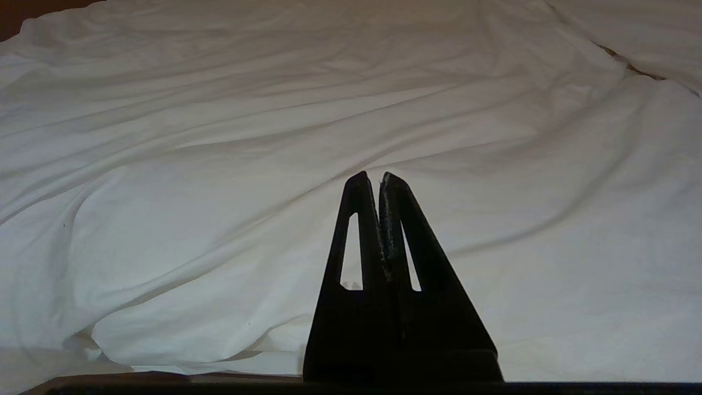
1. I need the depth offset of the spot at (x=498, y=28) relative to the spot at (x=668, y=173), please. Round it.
Just about 35 centimetres.
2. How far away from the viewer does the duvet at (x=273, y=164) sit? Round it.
Roughly 38 centimetres from the viewpoint.
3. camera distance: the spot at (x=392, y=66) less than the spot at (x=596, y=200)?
no
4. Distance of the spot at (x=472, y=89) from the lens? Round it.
Its depth is about 51 centimetres.
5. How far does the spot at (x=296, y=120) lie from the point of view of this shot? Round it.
45 centimetres from the camera.
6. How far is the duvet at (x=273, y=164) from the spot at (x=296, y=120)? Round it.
Looks like 10 centimetres.
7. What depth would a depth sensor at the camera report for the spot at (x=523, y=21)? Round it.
The depth is 76 centimetres.
